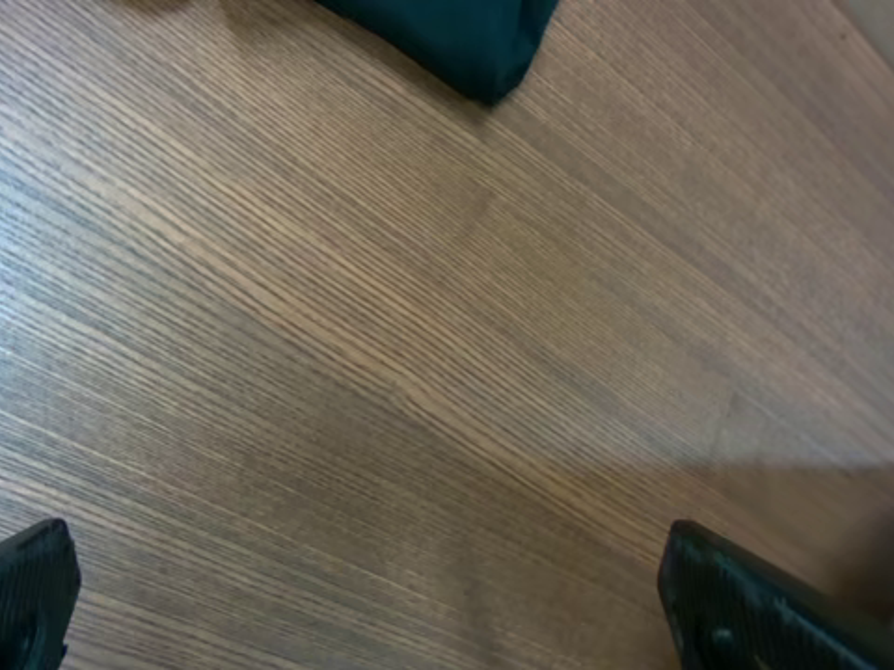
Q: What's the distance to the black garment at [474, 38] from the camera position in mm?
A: Looks like 224 mm.
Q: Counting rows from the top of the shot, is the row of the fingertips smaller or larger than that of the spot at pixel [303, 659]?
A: The row number is smaller for the fingertips.
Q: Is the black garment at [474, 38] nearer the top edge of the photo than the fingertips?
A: Yes.
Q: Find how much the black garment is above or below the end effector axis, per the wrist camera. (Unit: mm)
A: Shift 74 mm up to line up.
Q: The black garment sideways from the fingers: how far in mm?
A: Best guess: 38 mm to the right.
